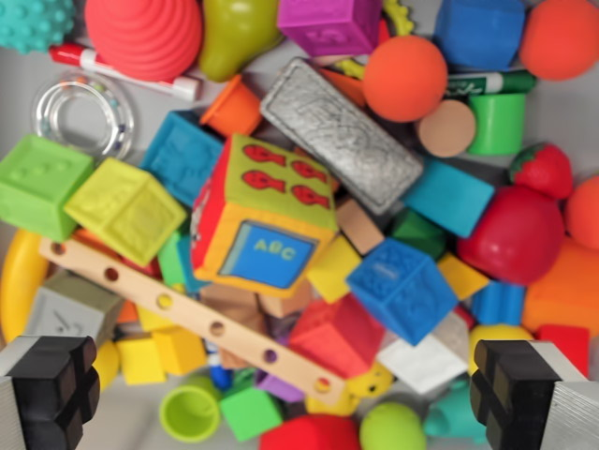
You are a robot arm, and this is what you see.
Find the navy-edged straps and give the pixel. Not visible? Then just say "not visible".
not visible
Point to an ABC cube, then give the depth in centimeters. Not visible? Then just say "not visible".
(265,215), 28.9 centimeters
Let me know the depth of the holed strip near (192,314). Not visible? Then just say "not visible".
39.7 centimeters
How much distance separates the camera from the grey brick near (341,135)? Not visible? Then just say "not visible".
35.0 centimeters
